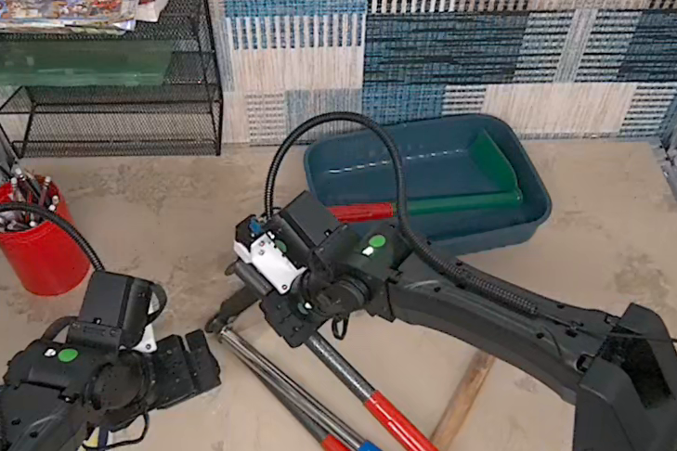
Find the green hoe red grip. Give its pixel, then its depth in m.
(500, 190), 1.145 m
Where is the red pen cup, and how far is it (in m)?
(28, 242), 0.938 m
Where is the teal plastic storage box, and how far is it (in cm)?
(360, 164), 121.2 cm
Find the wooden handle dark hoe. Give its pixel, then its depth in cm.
(463, 400), 92.2 cm
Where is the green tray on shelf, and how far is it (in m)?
(18, 62), 1.005 m
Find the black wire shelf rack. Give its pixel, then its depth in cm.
(156, 83), 95.7 cm
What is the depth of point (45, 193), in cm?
97.7
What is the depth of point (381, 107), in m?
1.216
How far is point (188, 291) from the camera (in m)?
1.051
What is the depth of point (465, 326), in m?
0.584
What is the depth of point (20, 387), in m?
0.554
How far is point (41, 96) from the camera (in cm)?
117.2
